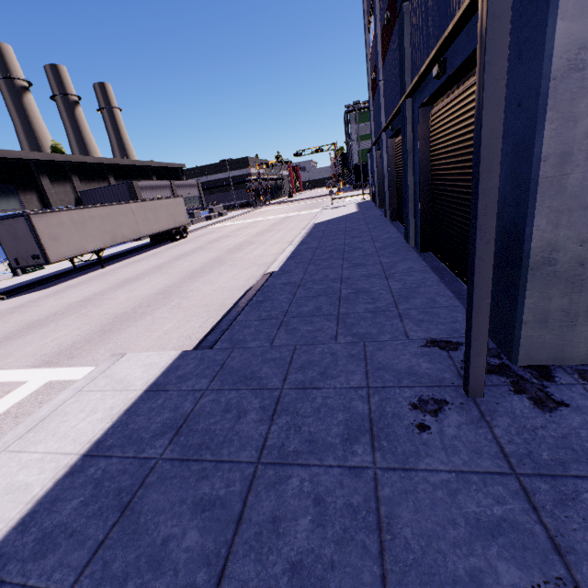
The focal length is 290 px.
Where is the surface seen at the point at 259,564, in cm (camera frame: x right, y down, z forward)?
(-28, 217, 236)

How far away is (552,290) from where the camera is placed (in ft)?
11.8

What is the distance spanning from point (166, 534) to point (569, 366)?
200 inches

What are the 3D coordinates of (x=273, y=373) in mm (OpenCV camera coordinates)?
(-337, 1296, 4793)

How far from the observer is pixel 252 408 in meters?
4.09

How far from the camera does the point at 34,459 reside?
12.6 ft

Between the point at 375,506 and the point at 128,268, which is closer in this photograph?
the point at 375,506

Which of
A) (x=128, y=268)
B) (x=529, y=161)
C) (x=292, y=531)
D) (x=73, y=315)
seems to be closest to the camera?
(x=292, y=531)

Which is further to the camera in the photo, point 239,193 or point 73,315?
point 239,193

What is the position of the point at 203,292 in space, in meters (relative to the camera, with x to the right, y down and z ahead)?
(-3.28, -0.05, 10.66)

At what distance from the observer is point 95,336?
27.3 ft

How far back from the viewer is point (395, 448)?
314 cm

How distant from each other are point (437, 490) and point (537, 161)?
3.52 m

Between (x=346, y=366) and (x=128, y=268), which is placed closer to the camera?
(x=346, y=366)

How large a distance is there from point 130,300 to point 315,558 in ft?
36.4

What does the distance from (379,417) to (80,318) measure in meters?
10.7

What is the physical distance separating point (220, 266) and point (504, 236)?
12129mm

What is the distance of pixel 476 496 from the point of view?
8.44 feet

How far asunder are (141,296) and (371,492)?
11.2 m

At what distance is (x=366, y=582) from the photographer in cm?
215

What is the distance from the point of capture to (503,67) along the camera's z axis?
2455 millimetres

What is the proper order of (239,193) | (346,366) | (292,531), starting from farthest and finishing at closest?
(239,193) → (346,366) → (292,531)

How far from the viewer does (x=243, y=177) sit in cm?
6919
